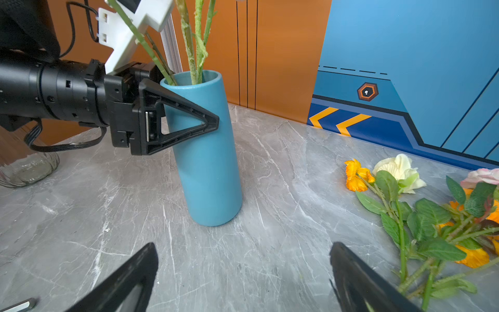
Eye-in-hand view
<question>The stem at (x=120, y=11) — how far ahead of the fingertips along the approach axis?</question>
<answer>around 111 mm</answer>
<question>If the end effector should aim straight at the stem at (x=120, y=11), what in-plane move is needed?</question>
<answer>96 mm left, 118 mm up</answer>
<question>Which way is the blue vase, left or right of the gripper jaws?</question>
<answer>left</answer>
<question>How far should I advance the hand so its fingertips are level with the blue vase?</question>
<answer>around 128 mm</answer>
